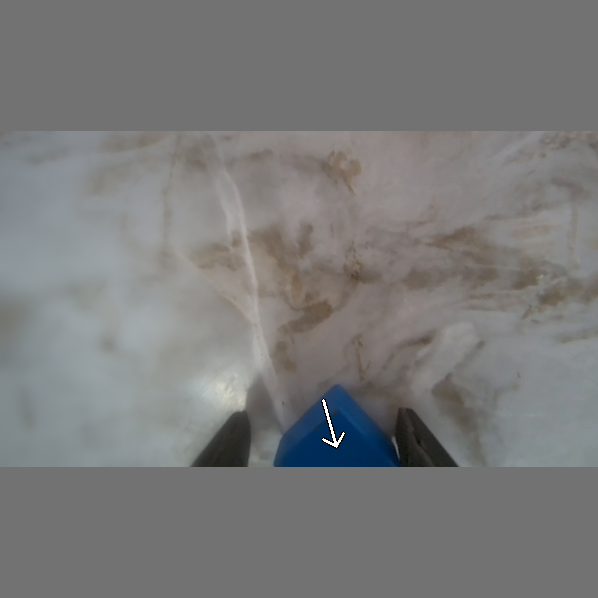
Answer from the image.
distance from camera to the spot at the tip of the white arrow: 86mm
